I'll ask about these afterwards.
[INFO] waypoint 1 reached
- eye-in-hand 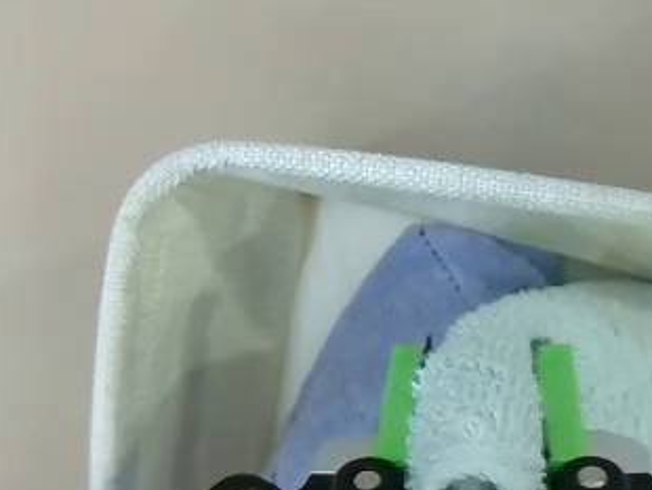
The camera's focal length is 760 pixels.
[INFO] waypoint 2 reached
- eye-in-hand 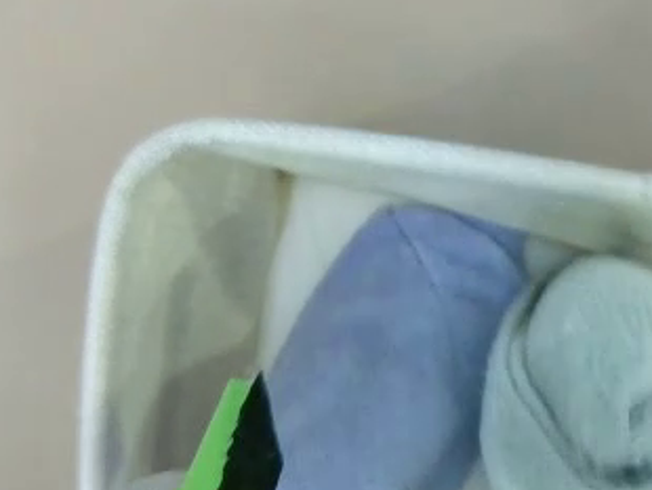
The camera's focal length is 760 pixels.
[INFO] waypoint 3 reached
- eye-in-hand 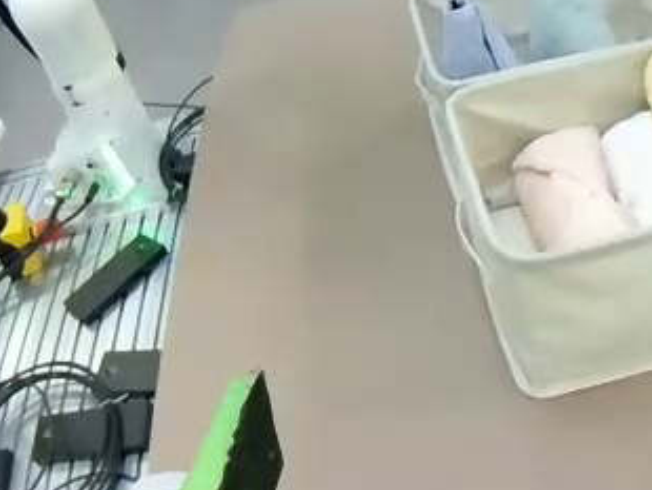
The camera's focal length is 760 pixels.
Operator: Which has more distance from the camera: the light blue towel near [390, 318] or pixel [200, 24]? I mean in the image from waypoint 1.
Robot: Pixel [200, 24]
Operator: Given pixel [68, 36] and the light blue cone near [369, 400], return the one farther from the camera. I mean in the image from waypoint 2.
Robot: Pixel [68, 36]
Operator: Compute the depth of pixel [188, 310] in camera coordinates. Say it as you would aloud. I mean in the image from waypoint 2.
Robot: Two hundred fifty-three millimetres
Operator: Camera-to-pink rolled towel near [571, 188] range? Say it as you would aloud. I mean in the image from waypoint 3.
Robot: Five hundred seventy-one millimetres
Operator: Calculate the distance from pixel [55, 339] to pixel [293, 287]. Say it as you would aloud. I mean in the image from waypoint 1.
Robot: One hundred twenty-seven millimetres
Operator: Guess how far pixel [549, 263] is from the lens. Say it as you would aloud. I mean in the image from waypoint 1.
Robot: Two hundred fifty-seven millimetres
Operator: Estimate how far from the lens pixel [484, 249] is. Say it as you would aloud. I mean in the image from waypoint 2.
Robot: Two hundred seventy-six millimetres
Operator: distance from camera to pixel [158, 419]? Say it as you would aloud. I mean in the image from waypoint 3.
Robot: Six hundred thirty-three millimetres
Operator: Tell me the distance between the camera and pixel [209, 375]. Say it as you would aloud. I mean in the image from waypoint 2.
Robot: Two hundred eighty-one millimetres
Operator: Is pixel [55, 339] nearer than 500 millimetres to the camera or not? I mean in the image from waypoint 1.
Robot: Yep
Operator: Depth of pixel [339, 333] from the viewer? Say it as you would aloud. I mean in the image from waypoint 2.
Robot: Two hundred fifty-three millimetres
